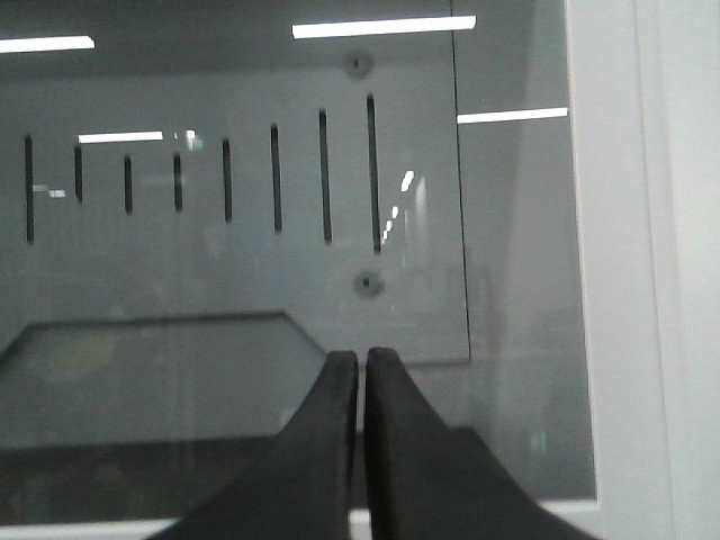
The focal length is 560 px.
Q1. Please tell me the depth of the spot at pixel (630, 475) as seen from the camera. Measure in centimetres. Answer in JSON.
A1. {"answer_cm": 41.2}

Q2. Say the depth of the spot at pixel (611, 474). Measure in centimetres. Answer in JSON.
A2. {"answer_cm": 41.1}

Q3. Is the spot at pixel (412, 430) more than 3.9 centimetres from where the picture was taken? Answer in JSON.
A3. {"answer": true}

Q4. How far is the spot at pixel (611, 474) to the spot at pixel (630, 475), in centimetres? Answer in JSON.
A4. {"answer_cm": 1.5}

Q5. what is distance between the spot at pixel (236, 518) and the spot at pixel (222, 501)
Measure in centimetres. Answer in JSON.
A5. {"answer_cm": 0.6}

Q6. I'd like to know the distance between the spot at pixel (523, 512) and the spot at pixel (258, 500). Measure in centimetres. Answer in JSON.
A6. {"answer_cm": 3.0}

Q7. Guess how far the spot at pixel (236, 518) is from the lens. Measure in centimetres. Answer in JSON.
A7. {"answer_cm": 6.1}

Q8. Please verify whether the lens is less than 4 centimetres from the spot at pixel (222, 501). Answer in JSON.
A8. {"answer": false}

